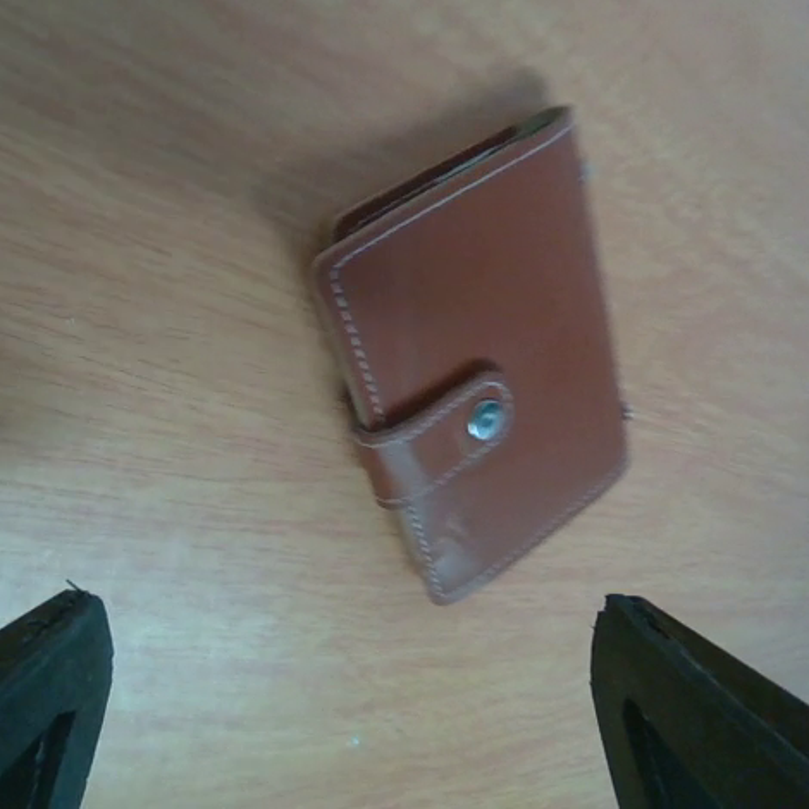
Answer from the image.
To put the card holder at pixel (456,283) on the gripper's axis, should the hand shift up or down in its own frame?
Up.

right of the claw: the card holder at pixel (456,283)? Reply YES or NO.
YES.

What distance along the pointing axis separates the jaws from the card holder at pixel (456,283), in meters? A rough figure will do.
0.07 m.

